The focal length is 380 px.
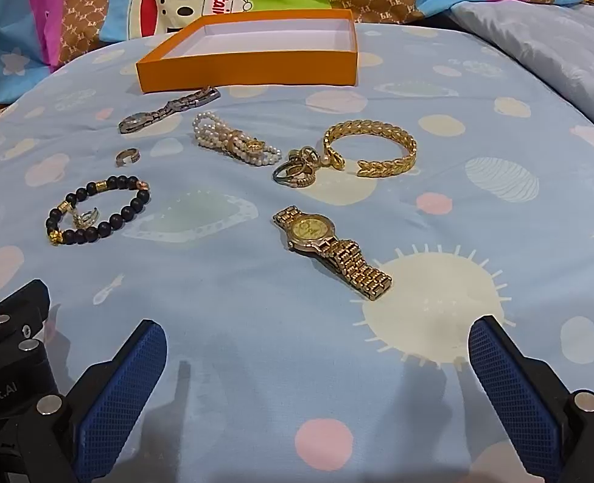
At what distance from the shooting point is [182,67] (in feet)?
1.003

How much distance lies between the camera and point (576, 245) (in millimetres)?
163

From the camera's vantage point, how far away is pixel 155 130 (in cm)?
26.9

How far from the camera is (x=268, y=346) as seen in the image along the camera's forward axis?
5.61 inches

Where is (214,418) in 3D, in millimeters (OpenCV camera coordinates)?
(-30, 63, 123)

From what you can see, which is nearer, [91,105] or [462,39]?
[91,105]

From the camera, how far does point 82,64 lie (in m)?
0.449

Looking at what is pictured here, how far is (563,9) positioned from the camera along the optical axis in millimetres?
531

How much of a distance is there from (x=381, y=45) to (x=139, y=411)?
0.433 meters

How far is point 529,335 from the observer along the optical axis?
13.3 centimetres

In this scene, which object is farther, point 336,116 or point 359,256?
point 336,116

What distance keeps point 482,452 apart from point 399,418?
33 mm

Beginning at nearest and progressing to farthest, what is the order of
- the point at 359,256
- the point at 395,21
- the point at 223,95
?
the point at 359,256, the point at 223,95, the point at 395,21

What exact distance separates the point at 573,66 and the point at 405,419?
388mm

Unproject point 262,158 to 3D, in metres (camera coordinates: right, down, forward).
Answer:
(-0.021, -0.051, 0.227)

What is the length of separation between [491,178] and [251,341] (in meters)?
0.167

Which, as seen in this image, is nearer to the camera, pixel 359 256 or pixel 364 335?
pixel 364 335

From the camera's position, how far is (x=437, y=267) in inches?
6.40

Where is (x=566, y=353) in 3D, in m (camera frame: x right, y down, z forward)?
(0.112, 0.049, 0.124)

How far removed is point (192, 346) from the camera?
0.143 meters

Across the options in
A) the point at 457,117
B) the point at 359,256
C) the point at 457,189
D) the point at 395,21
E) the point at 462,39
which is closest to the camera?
the point at 359,256

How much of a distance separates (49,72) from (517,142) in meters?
0.774

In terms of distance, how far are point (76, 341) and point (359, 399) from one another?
121mm
